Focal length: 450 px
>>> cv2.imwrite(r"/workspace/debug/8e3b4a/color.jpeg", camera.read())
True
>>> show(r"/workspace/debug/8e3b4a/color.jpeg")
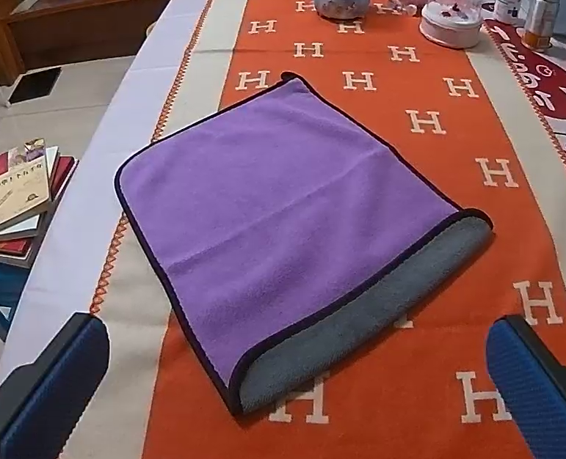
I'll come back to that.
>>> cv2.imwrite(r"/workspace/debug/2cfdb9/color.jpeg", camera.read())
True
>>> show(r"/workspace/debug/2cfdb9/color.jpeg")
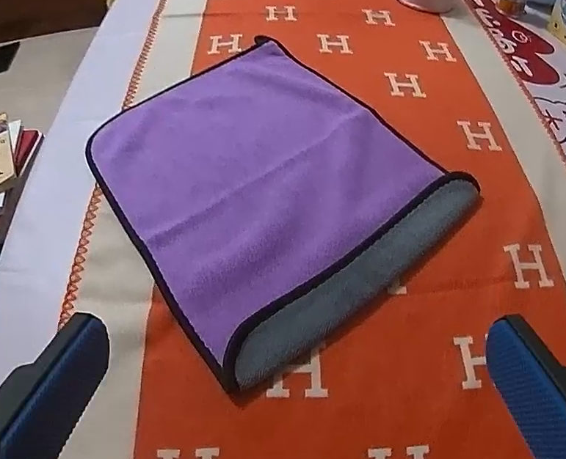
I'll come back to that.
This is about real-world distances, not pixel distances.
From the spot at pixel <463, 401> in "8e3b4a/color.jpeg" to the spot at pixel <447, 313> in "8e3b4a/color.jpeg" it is 0.083 m.
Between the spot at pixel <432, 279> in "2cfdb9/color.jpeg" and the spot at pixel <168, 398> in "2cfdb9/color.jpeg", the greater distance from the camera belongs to the spot at pixel <432, 279> in "2cfdb9/color.jpeg".
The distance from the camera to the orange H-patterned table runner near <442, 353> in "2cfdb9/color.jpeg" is 0.336 m.
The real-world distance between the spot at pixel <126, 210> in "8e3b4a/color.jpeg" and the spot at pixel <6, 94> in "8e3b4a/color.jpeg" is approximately 2.185 m.
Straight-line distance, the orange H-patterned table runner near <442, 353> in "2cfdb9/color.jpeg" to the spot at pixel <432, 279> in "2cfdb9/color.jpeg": 0.068 m.
